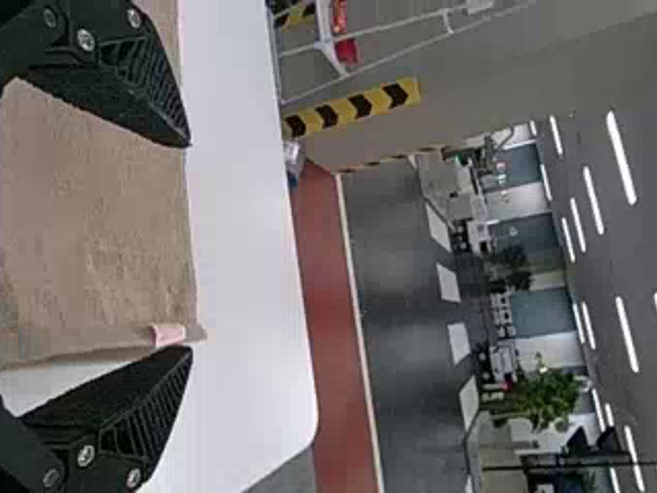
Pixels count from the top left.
Length of the straight line joining the point at x=481, y=48 and the point at x=354, y=448?
(A) 11.90m
(B) 6.88m
(C) 3.97m
(D) 2.30m
D

Does the point at x=356, y=194 fall at a range of less than 2m from the camera?
(A) Yes
(B) No
B

depth from camera for the point at x=481, y=48
(A) 0.93m
(B) 0.43m
(C) 2.05m
(D) 4.49m
C

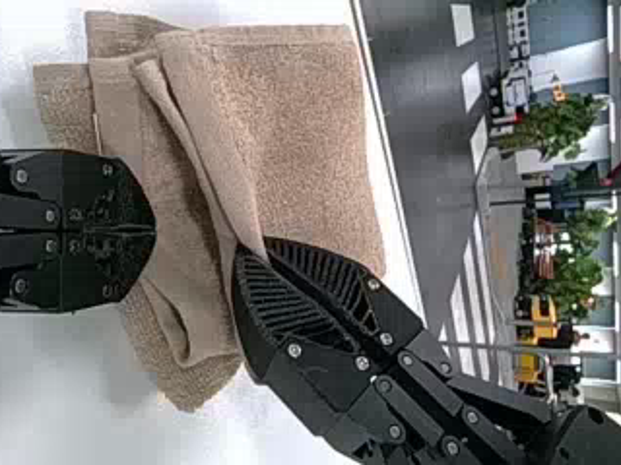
Length of the straight line joining the point at x=447, y=159 and the point at x=410, y=117?
(A) 0.66m
(B) 1.75m
(C) 0.41m
(D) 1.07m
D

Does the point at x=389, y=115 fall at a range of less than 1m from the camera?
(A) Yes
(B) No
B

depth from camera for the point at x=410, y=117
(A) 3.34m
(B) 1.55m
A

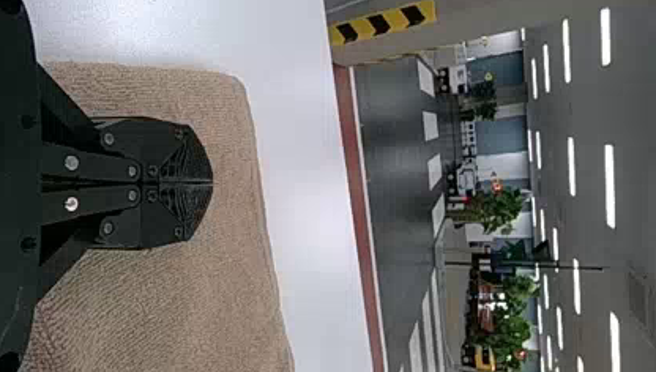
Length of the straight line joining the point at x=387, y=282 and the point at x=158, y=46?
(A) 12.11m
(B) 8.03m
(C) 5.33m
(D) 3.54m
D

Does the point at x=260, y=142 fall at a range of less than 0.2m from the camera?
(A) Yes
(B) No
B

depth from camera for the point at x=387, y=282
(A) 5.96m
(B) 3.50m
(C) 2.06m
B

